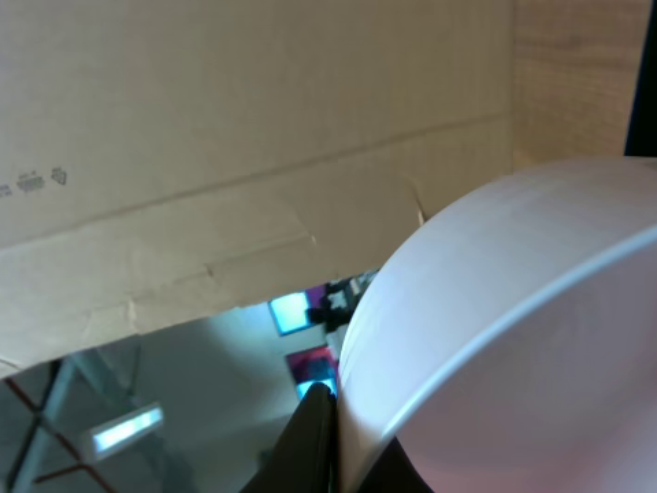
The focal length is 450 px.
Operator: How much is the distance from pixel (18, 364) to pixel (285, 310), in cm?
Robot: Straight-line distance, pixel (18, 364) to pixel (285, 310): 224.2 cm.
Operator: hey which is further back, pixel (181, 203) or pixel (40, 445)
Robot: Of pixel (181, 203) and pixel (40, 445), the more distant from the viewpoint is pixel (40, 445).
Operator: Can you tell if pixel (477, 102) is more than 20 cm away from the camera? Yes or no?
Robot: yes
